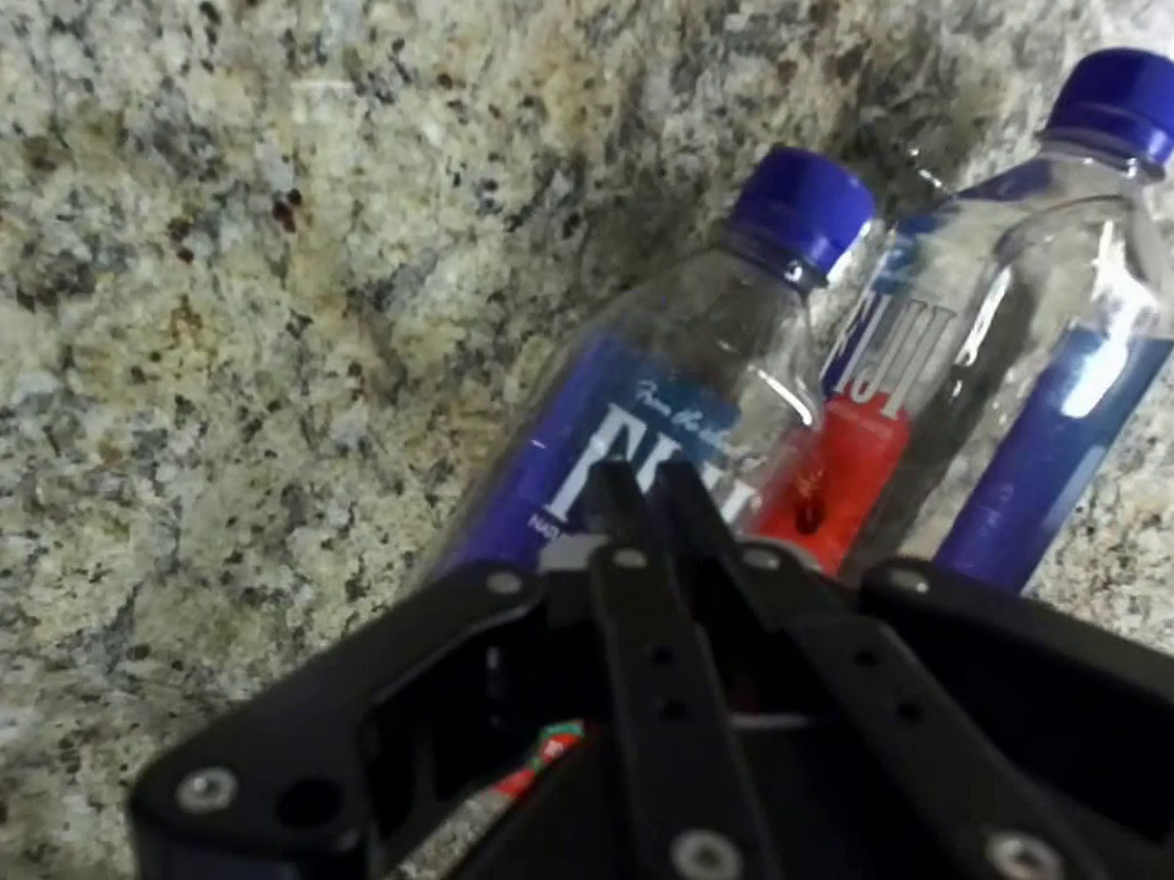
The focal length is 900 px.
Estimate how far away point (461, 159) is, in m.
0.236
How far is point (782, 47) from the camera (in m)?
0.239
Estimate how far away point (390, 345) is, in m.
0.249
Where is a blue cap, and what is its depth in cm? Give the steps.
Position in the image: (1129, 99)
Opposite edges: (1117, 140), (1143, 51)
Size in pixels = √((1143 − 1117)² + (140 − 51)²) = 93 px
Real size ≈ 2.1 cm
Depth = focal length × real size / size in pixels = 900 × 2.1 / 93 = 20.3 cm
